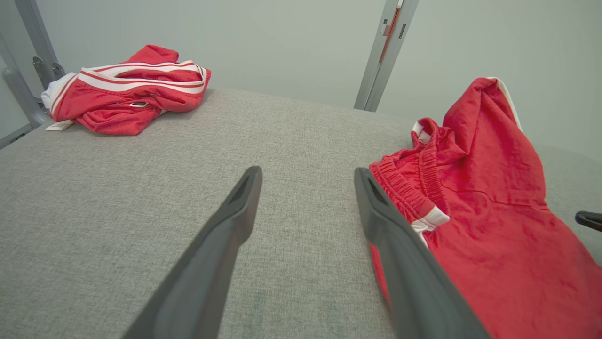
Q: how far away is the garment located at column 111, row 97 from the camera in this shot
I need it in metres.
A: 0.270 m
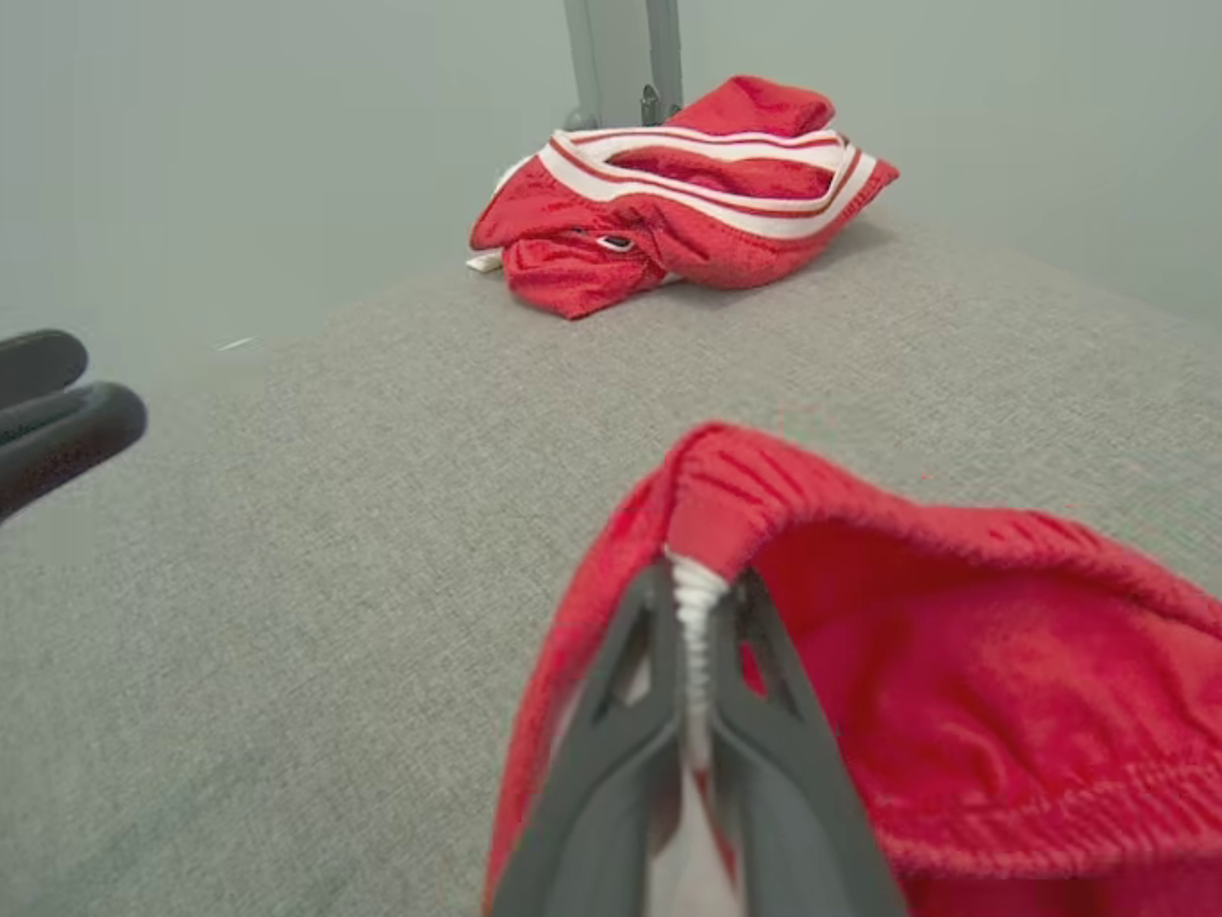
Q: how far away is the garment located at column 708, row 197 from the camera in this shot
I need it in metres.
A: 0.390 m
